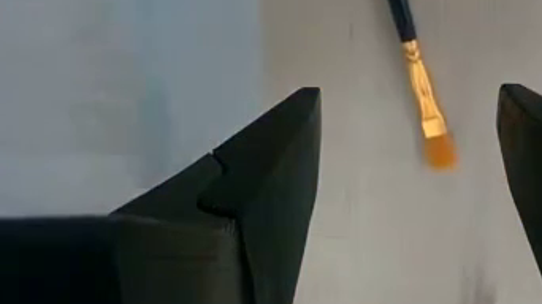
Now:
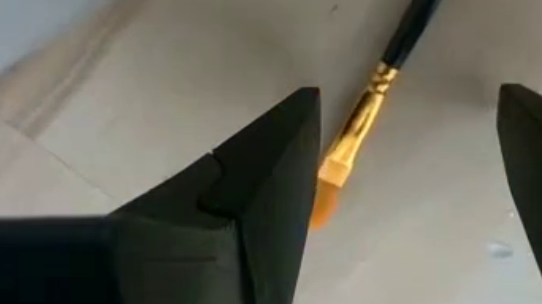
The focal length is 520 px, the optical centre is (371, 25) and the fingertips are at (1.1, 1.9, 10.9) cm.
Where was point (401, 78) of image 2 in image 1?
[422, 42]
